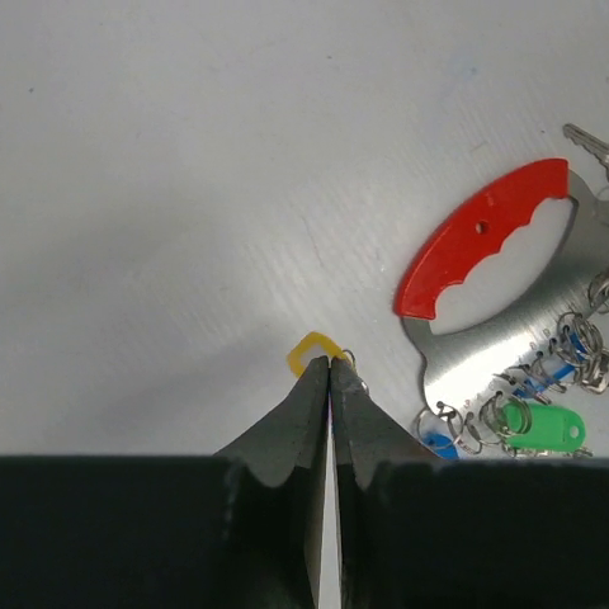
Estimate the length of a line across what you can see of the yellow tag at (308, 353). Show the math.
Actual size ≈ 2.4 cm
Opposite edges: (286, 360), (336, 345)
Apparent size = √((336 - 286)² + (360 - 345)²) = 52 px
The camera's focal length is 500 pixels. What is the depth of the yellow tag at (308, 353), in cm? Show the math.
Distance from the camera = focal length · actual size / apparent size = 500 · 2.4 / 52 = 23.1 cm
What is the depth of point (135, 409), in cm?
21.0
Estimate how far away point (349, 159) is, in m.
0.227
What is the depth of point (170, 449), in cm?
21.4
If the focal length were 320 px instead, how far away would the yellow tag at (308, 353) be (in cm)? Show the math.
Distance from the camera = focal length · actual size / apparent size = 320 · 2.4 / 52 = 14.8 cm
